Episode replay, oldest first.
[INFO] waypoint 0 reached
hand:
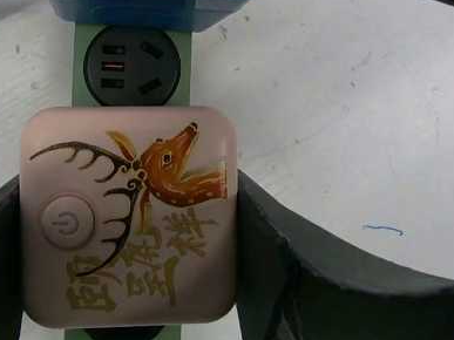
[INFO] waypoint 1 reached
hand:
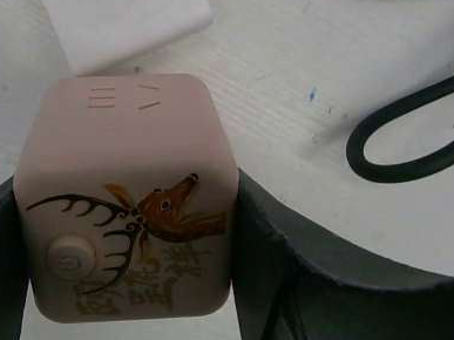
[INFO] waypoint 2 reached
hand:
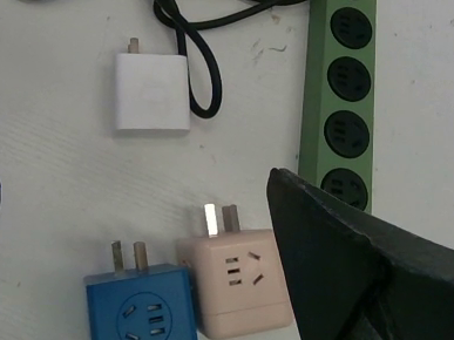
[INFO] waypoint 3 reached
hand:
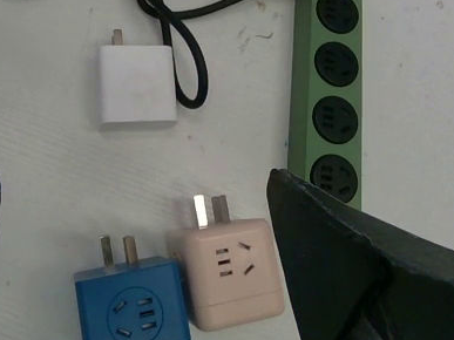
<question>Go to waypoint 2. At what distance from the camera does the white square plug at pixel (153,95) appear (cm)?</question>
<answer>around 32.0 cm</answer>
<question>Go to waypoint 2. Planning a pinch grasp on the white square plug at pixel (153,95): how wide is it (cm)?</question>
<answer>around 5.1 cm</answer>
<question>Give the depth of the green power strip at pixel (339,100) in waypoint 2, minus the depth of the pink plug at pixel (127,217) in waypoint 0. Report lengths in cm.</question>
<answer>23.0 cm</answer>
